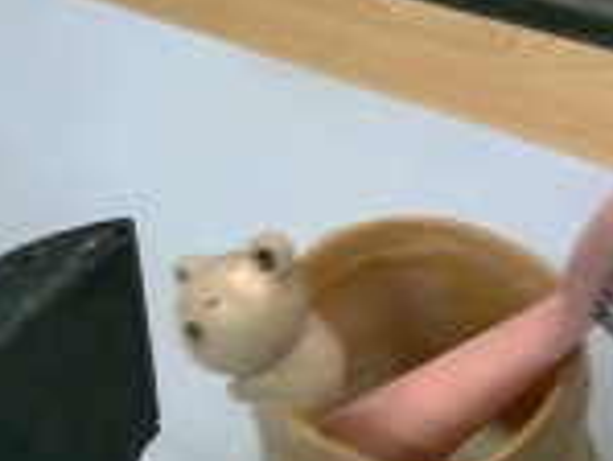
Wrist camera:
> Tell me the distance from the camera to the spot at pixel (524, 302). Answer in mm.
211 mm.
> Does the camera see the spot at pixel (520, 51) at a greater distance than the spot at pixel (211, 368)?
Yes.
> Is the spot at pixel (355, 34) in excess of 300 mm from the lens?
Yes.
> Check whether the distance from the camera to the spot at pixel (248, 191) is below 250 mm.
No.
